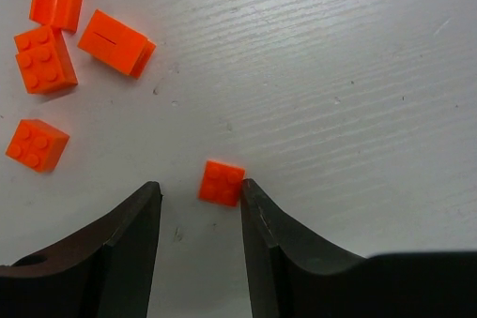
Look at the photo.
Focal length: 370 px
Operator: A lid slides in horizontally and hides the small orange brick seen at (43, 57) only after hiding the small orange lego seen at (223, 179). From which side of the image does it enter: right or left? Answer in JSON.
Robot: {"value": "right"}
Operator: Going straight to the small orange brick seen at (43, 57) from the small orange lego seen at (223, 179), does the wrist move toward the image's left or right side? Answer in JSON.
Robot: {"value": "left"}
